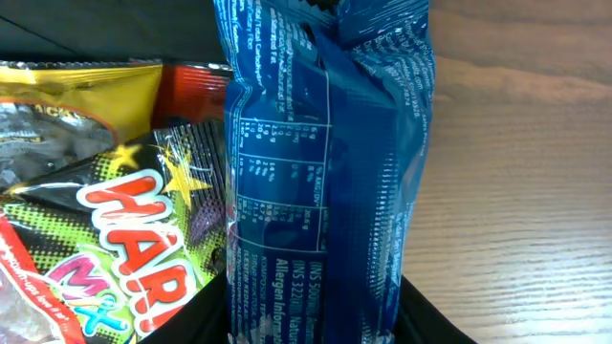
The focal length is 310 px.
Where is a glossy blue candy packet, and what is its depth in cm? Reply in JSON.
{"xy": [330, 92], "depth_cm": 5.9}
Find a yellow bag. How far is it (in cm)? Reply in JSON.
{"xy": [75, 109], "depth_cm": 11.9}
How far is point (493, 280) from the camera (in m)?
0.203
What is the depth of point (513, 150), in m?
0.192
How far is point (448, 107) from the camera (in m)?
0.180
